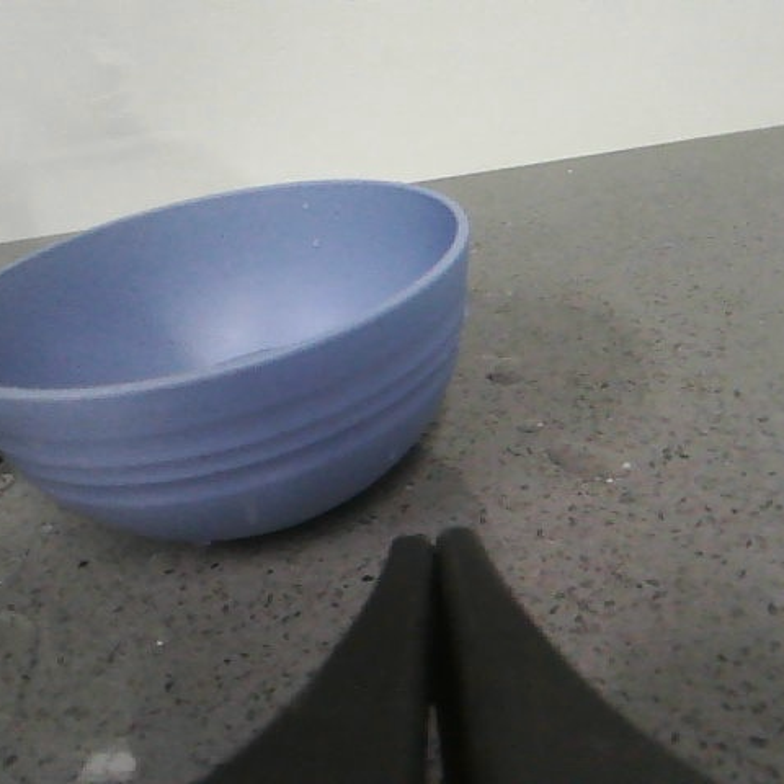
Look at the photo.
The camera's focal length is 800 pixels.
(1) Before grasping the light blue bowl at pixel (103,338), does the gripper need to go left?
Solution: Yep.
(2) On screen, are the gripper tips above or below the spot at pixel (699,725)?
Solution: Above.
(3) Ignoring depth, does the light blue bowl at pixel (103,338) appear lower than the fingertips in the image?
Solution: Nope.
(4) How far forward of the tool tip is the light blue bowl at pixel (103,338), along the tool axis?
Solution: 16.5 centimeters.
